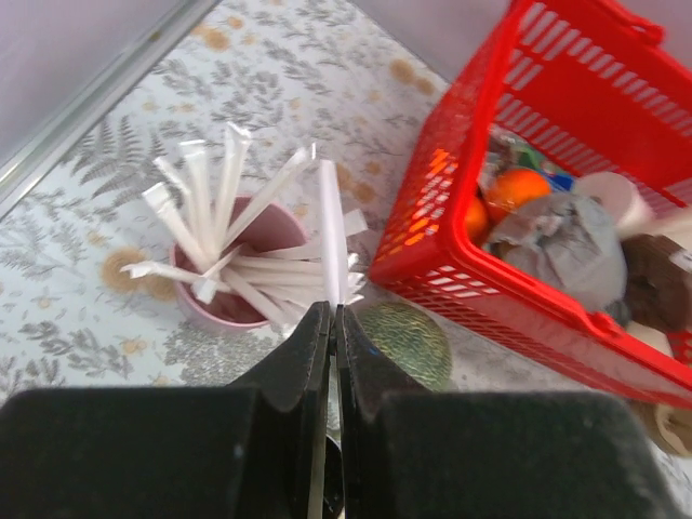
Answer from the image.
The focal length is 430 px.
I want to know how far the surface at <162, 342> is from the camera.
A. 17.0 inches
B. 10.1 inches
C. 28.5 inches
A.
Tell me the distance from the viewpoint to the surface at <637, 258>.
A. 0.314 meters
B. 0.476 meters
B.
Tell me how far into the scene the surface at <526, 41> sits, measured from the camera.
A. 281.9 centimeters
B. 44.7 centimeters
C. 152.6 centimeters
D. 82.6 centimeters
B.
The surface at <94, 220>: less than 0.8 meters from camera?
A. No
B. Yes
B.
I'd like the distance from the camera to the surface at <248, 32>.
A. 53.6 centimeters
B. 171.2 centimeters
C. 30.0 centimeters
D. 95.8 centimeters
A.
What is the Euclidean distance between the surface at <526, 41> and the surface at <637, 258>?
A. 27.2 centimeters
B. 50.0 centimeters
A.
